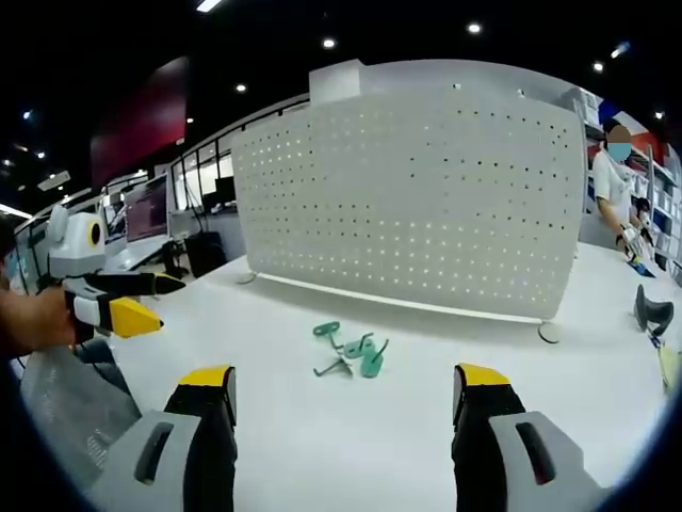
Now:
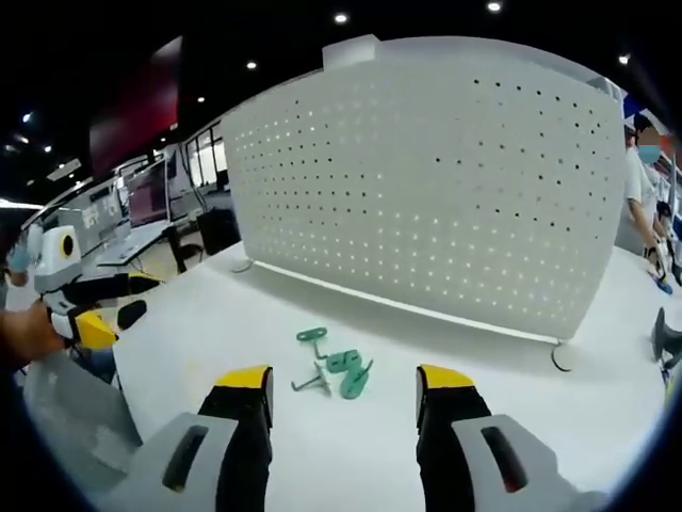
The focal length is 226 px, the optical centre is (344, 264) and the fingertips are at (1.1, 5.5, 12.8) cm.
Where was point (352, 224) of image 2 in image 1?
[355, 233]
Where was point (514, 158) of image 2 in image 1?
[489, 171]
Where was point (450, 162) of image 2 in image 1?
[438, 177]
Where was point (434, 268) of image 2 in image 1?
[429, 266]
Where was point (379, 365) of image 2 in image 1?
[391, 349]
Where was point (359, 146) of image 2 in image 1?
[361, 166]
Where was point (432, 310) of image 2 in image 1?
[428, 304]
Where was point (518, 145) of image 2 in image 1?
[492, 160]
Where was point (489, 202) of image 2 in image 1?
[471, 207]
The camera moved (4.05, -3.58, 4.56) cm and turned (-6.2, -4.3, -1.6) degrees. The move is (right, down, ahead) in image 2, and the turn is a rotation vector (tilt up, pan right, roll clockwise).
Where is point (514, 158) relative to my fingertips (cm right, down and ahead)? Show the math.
Same point in image 1: (489, 171)
Lens distortion: too large to triangulate
Depth by eye ~ 17.6 cm
Right of the camera ~ 18.7 cm
Down from the camera ~ -11.7 cm
Offset = (right, down, depth) - fingertips = (18.7, -11.7, 17.6) - (1.1, 5.5, 12.8) = (17.6, -17.2, 4.8) cm
Between the fingers? no
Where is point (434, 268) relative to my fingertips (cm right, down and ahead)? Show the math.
Same point in image 1: (429, 266)
Lens distortion: small
With the camera's turn undone = (429, 266) rotated by (6.2, 4.3, 1.6) degrees = (450, 244)
Shift in y = 244 - 268 = -24 px
Pixels from centre = 244 - 264 = -20 px
Depth = (focal length * move down - pixels from centre * move ahead) / shift = (226 * (-3.58) - (-20) * 4.56) / (-24) = (-809.08 - (-91.2)) / (-24) = -717.88 / (-24) = 29.9 cm
Right of the camera ~ 12.6 cm
Down from the camera ~ 0.6 cm
Offset = (right, down, depth) - fingertips = (12.6, 0.6, 29.9) - (1.1, 5.5, 12.8) = (11.5, -4.9, 17.1) cm
Between the fingers? no
